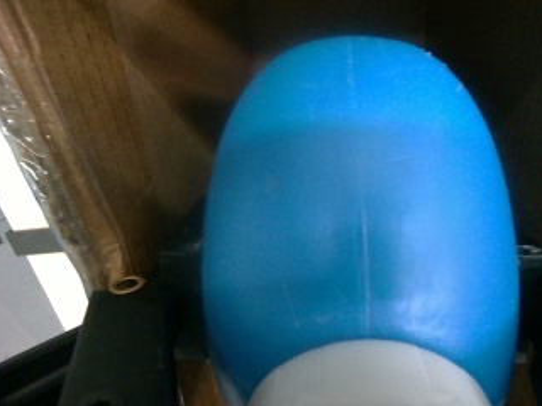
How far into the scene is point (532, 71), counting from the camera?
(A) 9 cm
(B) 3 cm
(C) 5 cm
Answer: A
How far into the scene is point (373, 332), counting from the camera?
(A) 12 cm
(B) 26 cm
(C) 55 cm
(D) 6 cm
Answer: D
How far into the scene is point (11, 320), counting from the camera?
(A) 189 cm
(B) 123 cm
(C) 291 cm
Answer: B
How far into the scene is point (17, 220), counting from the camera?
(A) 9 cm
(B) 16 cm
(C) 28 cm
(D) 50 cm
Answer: C
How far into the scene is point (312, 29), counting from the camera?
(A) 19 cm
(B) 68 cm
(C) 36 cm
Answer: A
